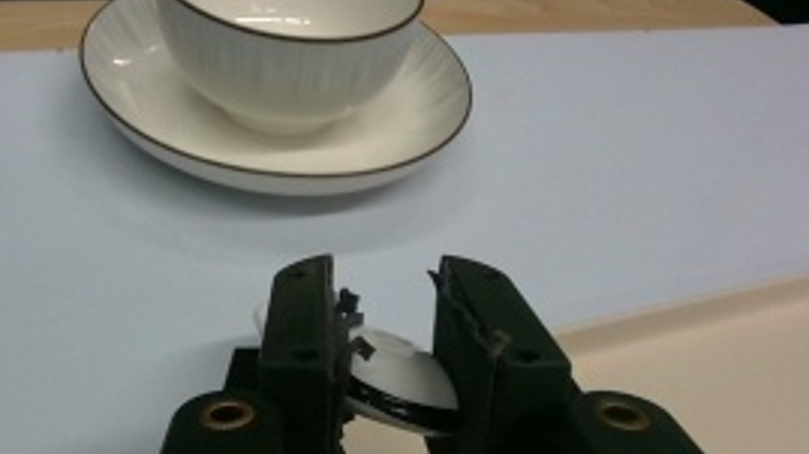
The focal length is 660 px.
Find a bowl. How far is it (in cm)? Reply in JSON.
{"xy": [287, 4], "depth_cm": 31.9}
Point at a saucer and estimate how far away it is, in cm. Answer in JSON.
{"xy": [371, 148], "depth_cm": 30.9}
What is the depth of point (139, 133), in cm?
25.5
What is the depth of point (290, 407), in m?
0.079
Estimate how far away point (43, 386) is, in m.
0.212
